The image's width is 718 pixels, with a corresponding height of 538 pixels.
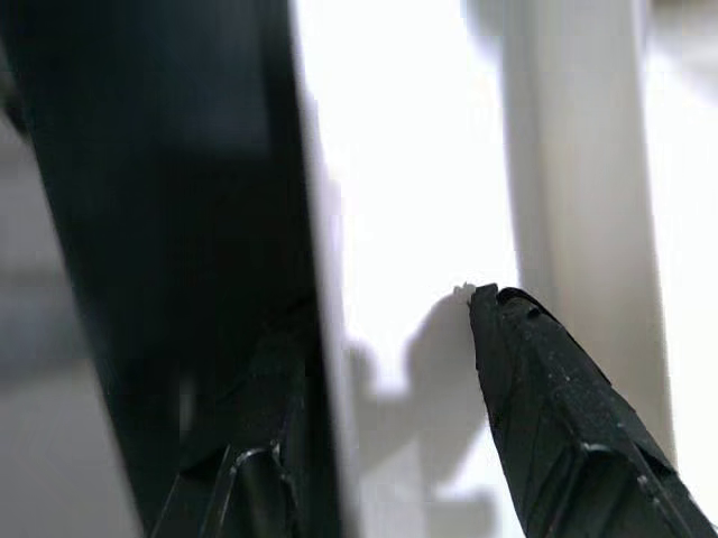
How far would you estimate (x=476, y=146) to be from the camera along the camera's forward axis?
4.31 inches

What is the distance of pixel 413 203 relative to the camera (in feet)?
0.355

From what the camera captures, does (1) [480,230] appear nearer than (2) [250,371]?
No

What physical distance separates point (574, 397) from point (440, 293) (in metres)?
0.039

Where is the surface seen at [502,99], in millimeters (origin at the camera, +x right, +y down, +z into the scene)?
(35, -41, 111)

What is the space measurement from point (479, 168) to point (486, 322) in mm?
42

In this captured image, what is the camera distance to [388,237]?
0.106 m

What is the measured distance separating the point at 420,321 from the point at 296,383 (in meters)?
0.039

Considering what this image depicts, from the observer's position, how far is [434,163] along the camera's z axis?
10.8cm

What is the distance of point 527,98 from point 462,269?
0.048 m

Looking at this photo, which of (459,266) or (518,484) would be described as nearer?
(518,484)

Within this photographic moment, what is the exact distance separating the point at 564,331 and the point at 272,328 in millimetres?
55

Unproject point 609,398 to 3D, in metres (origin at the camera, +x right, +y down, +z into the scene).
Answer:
(0.037, 0.020, 0.068)

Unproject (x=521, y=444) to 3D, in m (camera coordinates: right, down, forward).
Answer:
(0.024, 0.027, 0.069)

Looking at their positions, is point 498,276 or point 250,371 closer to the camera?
point 250,371

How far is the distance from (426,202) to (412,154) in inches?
0.48

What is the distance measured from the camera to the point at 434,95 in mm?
108

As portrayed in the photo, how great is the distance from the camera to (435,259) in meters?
0.105

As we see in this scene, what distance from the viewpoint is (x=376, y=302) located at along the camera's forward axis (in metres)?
0.104

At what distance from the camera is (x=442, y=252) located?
0.346ft

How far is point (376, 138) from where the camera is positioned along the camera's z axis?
0.109 metres
